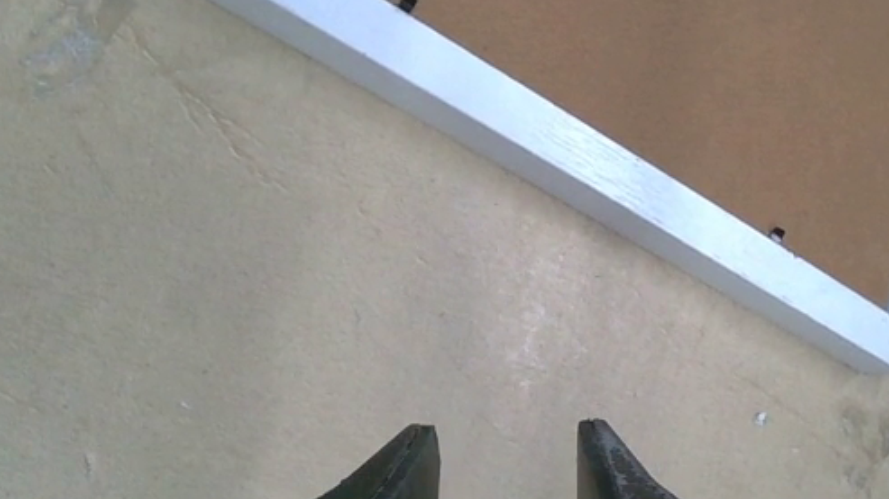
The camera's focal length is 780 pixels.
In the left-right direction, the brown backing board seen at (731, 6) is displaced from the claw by 77 mm right.
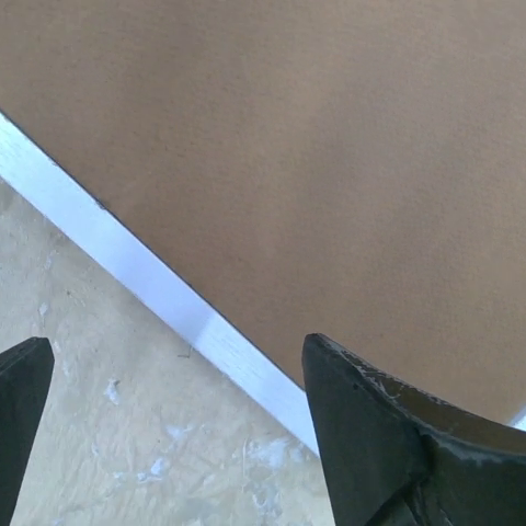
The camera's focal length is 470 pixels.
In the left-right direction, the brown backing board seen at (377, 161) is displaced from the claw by 86 mm right.
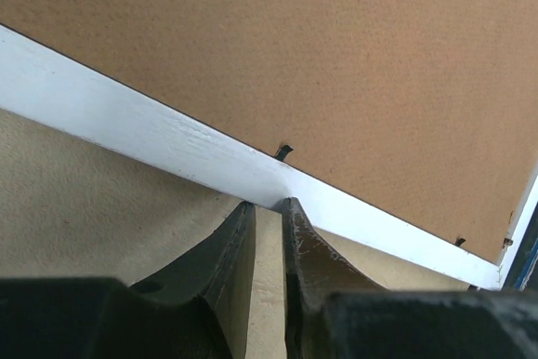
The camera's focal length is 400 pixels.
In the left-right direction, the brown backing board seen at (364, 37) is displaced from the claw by 39 mm right.
